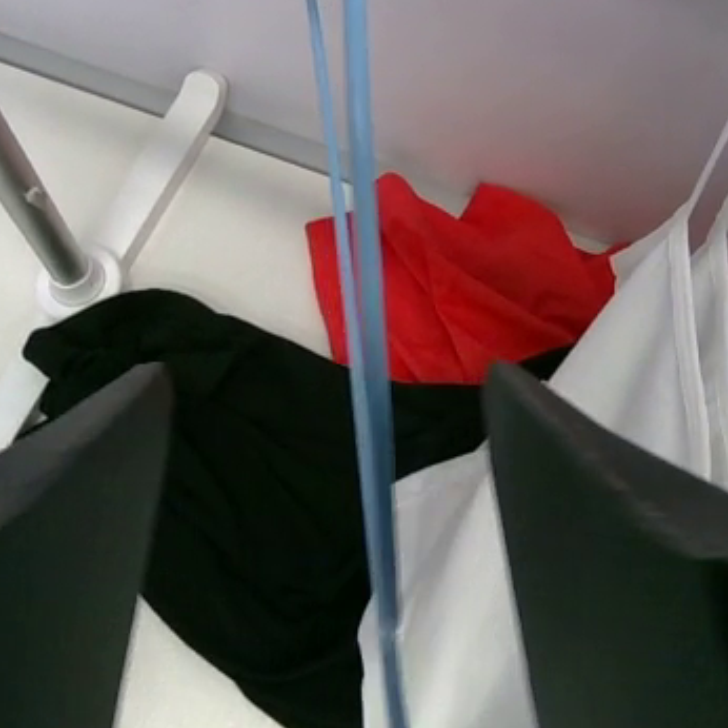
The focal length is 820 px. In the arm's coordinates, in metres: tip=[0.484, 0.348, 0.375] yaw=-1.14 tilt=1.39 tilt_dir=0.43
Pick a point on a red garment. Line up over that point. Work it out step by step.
Red garment: at (453, 280)
Going straight down, the gripper lands at: (340, 622)
Offset right in the picture ≈ 0.074 m
Offset up in the picture ≈ 0.204 m
Picture right, in the arm's axes = (cos(yaw), sin(yaw)) = (cos(-1.14), sin(-1.14)) = (0.418, -0.909)
Picture up, in the arm's axes = (-sin(yaw), cos(yaw)) = (0.909, 0.418)
Move = offset right × picture right + offset up × picture up = 0.074 × (0.418, -0.909) + 0.204 × (0.909, 0.418) = (0.216, 0.018) m
New position = tip + move = (0.484, 0.348) + (0.216, 0.018) = (0.700, 0.366) m
Distance to move = √(0.216² + 0.018²) = 0.217 m
Lined up before the move (within 0.02 m)? 0.217 ≥ 0.02, so no
